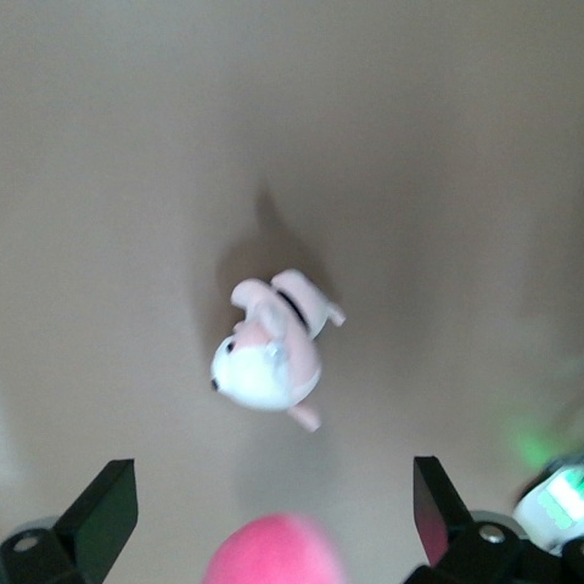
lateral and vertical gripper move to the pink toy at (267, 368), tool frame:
left by 0.025 meters, down by 0.050 meters
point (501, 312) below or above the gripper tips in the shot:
above
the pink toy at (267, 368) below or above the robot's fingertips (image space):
above
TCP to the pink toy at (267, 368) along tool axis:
0.304 meters
